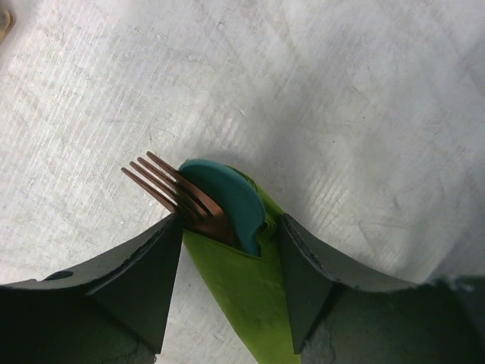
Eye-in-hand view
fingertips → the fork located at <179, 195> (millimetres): 28
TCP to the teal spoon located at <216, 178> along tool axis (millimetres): 6
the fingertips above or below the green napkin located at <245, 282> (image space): above
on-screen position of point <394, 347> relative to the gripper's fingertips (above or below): below
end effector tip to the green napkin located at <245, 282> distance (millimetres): 31
